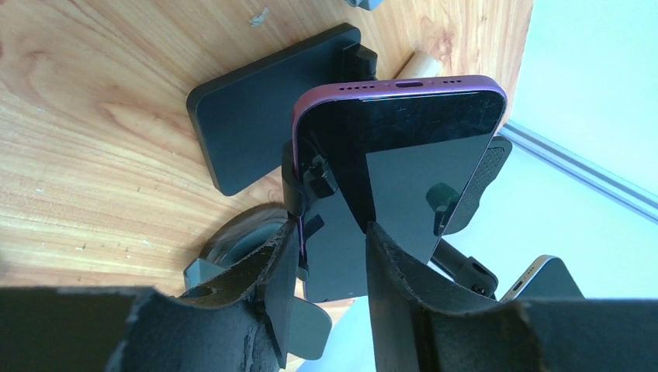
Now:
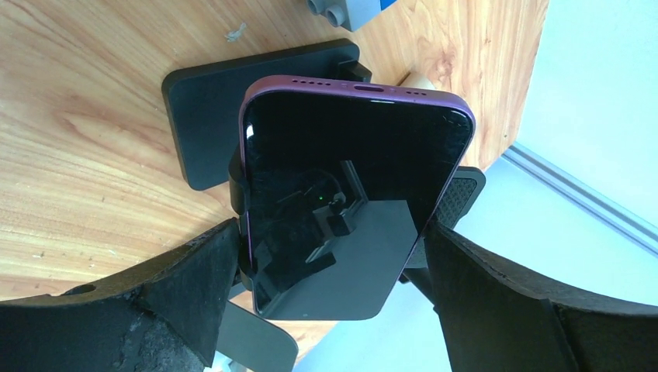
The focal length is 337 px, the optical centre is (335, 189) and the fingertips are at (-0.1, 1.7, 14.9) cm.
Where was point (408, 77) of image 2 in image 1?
[413, 58]
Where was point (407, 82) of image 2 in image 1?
[413, 62]
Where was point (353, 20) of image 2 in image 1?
[371, 2]
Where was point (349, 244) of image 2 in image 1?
[386, 225]
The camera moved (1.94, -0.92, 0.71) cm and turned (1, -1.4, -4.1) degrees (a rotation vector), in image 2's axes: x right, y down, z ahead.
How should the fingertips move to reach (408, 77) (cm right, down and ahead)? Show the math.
In image 1: (413, 58)
Lens distortion: small
Corrected for the turn = (413, 58) rotated by (-1, 1.4, 4.1) degrees = (430, 70)
Shift in x = 430 − 408 = 22 px
Pixels from centre = 430 − 335 = 95 px
Depth = (focal length × move right − pixels from centre × move ahead) / shift = (337 × 1.94 − 95 × 0.71) / 22 = (653.78 − 67.45) / 22 = 586.33 / 22 = 26.7 cm
Right of the camera = (x − centre x) × depth / focal length = (408 − 335) × 26.7 / 337 = 5.8 cm
Down from the camera = (y − centre y) × depth / focal length = (77 − 189) × 26.7 / 337 = -8.9 cm
Offset = (right, down, depth) − fingertips = (5.8, -8.9, 26.7) − (-0.1, 1.7, 14.9) = (5.9, -10.6, 11.8) cm
Would closing now pinch that exact spot? no
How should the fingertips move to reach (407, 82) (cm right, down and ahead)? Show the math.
In image 1: (413, 62)
Lens distortion: small
Corrected for the turn = (413, 62) rotated by (-1, 1.4, 4.1) degrees = (430, 74)
Shift in x = 430 − 407 = 23 px
Pixels from centre = 430 − 335 = 95 px
Depth = (focal length × move right − pixels from centre × move ahead) / shift = (337 × 1.94 − 95 × 0.71) / 23 = (653.78 − 67.45) / 23 = 586.33 / 23 = 25.5 cm
Right of the camera = (x − centre x) × depth / focal length = (407 − 335) × 25.5 / 337 = 5.4 cm
Down from the camera = (y − centre y) × depth / focal length = (82 − 189) × 25.5 / 337 = -8.1 cm
Offset = (right, down, depth) − fingertips = (5.4, -8.1, 25.5) − (-0.1, 1.7, 14.9) = (5.5, -9.8, 10.6) cm
Would closing now pinch that exact spot? no
